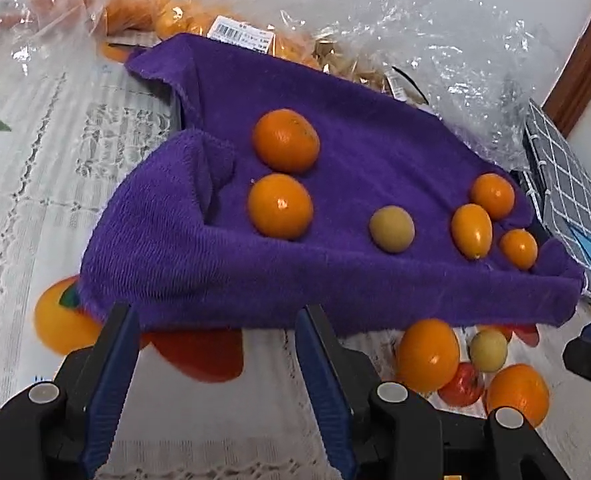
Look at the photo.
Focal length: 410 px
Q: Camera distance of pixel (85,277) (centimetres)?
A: 13.7 centimetres
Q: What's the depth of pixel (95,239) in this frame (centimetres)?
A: 14.4 centimetres
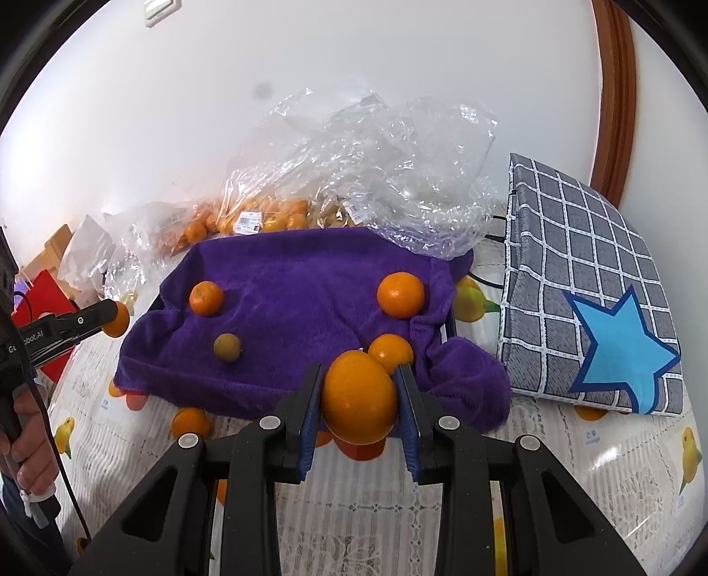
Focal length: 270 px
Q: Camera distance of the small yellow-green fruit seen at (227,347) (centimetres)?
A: 22.0 centimetres
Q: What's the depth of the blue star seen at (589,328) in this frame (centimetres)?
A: 18.8 centimetres
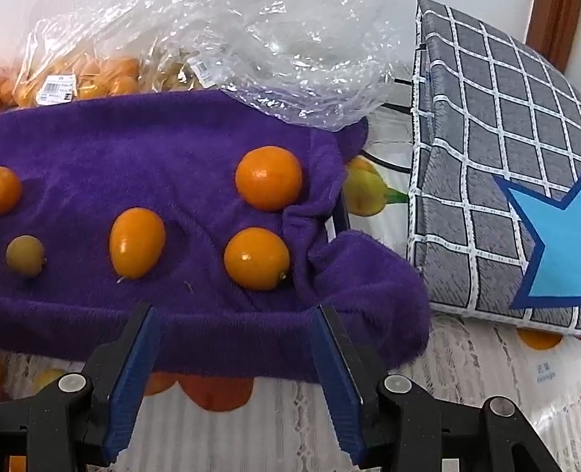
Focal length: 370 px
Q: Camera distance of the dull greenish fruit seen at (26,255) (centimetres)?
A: 18.2 centimetres
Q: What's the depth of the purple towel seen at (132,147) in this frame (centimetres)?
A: 28.1 centimetres
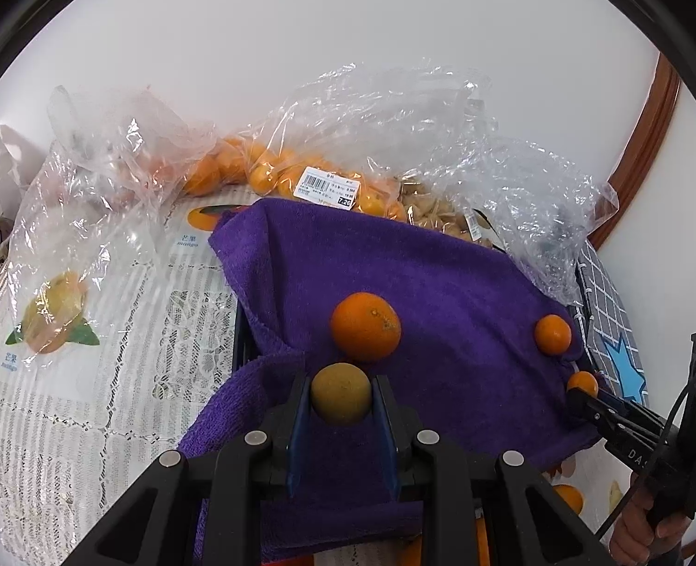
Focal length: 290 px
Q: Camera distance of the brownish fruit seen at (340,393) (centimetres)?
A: 10.0 centimetres
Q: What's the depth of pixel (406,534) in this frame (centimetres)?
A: 9.7 centimetres
